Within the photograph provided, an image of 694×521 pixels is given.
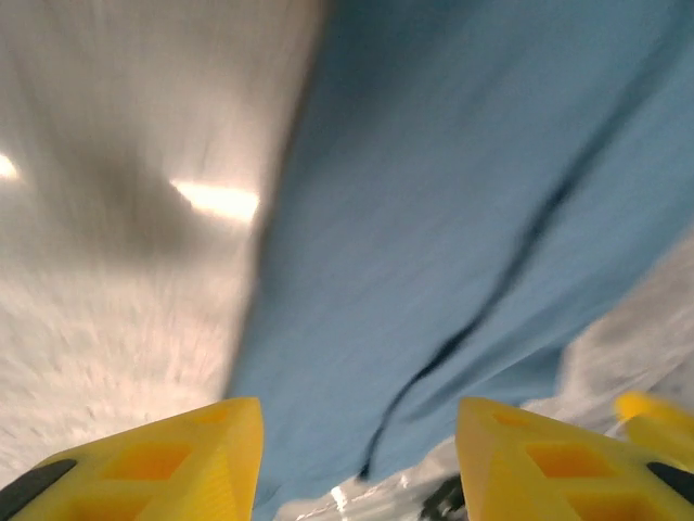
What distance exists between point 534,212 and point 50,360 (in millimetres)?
156

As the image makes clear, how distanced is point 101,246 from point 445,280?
11.1cm

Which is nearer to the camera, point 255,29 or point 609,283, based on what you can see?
point 255,29

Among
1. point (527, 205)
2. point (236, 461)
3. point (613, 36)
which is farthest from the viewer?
point (527, 205)

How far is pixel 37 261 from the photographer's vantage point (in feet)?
0.285

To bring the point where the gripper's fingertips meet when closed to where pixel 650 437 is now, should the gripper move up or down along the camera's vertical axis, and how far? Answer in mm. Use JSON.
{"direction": "down", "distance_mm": 56}

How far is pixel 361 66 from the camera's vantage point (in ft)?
0.296

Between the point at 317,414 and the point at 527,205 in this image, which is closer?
the point at 527,205

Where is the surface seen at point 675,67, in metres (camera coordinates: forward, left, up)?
(0.138, -0.106, 0.064)

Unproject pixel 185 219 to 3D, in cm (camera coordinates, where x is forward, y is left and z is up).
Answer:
(9.6, 3.8, 0.9)

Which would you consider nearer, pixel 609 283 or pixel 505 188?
pixel 505 188

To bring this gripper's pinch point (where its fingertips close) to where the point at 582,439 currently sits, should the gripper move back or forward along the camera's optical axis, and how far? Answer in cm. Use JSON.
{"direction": "back", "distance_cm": 2.4}

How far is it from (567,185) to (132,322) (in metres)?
0.148

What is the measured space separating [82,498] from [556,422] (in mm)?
75

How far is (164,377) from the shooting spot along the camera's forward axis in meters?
0.128

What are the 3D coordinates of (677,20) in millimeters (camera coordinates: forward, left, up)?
(124, -95, 71)

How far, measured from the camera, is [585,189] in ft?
0.526

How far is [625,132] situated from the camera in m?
0.150

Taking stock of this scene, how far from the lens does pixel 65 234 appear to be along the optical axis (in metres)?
0.086

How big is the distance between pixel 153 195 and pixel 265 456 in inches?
5.51

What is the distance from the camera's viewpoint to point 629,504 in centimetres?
5.7

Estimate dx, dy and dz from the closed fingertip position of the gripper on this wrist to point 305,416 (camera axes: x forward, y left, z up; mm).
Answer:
(87, 21, -30)

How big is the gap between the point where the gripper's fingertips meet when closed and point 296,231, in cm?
5.0

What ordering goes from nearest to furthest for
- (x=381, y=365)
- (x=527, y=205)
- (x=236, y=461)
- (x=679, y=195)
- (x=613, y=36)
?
(x=236, y=461) → (x=613, y=36) → (x=527, y=205) → (x=381, y=365) → (x=679, y=195)

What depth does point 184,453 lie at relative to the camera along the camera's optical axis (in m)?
0.069

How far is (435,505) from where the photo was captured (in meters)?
0.422
